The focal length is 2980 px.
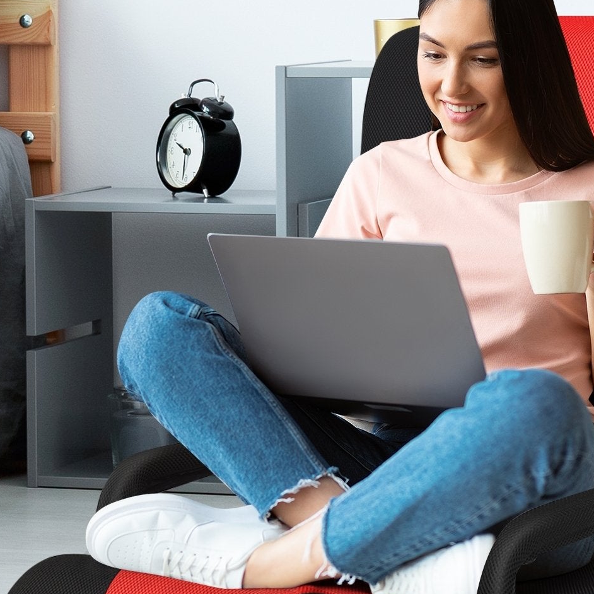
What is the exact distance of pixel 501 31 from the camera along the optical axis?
122 inches

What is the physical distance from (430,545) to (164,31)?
4.09 metres

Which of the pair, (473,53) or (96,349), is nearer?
(473,53)

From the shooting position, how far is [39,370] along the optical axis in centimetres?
619

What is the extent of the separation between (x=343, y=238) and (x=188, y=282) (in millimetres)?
4136

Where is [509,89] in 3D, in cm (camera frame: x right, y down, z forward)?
(22, -22, 312)

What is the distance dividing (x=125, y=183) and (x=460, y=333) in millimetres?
4142

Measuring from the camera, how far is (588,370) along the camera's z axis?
125 inches

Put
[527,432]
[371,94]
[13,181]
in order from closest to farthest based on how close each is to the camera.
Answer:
[527,432] < [371,94] < [13,181]

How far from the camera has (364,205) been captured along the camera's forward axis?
3.40 m

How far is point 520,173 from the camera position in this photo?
10.7ft

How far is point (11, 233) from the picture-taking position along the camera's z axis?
6.35 meters

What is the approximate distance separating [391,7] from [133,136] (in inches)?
28.2

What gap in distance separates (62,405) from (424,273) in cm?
378

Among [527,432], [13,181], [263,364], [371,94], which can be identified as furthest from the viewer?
[13,181]

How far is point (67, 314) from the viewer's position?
21.1 ft

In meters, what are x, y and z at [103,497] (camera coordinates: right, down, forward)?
(-0.20, 0.21, 3.15)

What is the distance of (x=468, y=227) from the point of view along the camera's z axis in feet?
10.6

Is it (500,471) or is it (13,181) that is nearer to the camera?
(500,471)

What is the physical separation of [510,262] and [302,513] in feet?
1.30

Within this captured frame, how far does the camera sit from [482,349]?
314 cm

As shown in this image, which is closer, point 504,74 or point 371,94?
point 504,74

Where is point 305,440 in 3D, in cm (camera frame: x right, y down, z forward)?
(1, 14, 297)
